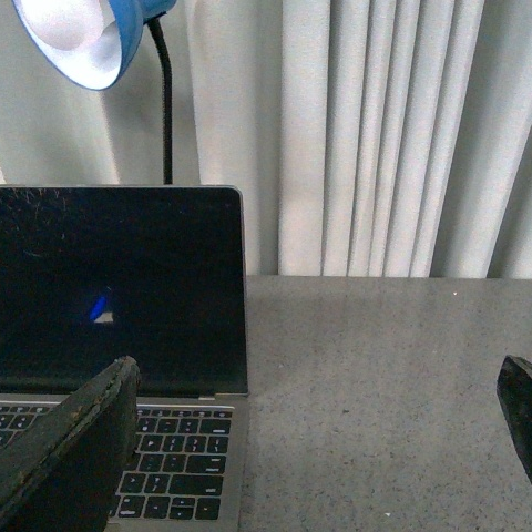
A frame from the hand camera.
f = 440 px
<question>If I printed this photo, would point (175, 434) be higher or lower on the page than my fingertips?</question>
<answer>Lower</answer>
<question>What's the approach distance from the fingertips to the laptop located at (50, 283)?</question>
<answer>Roughly 24.0cm</answer>
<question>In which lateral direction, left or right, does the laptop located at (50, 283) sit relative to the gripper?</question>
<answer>Left</answer>
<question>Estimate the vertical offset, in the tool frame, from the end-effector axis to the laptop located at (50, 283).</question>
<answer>12.5cm down</answer>
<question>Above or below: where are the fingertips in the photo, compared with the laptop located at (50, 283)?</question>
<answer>Below</answer>
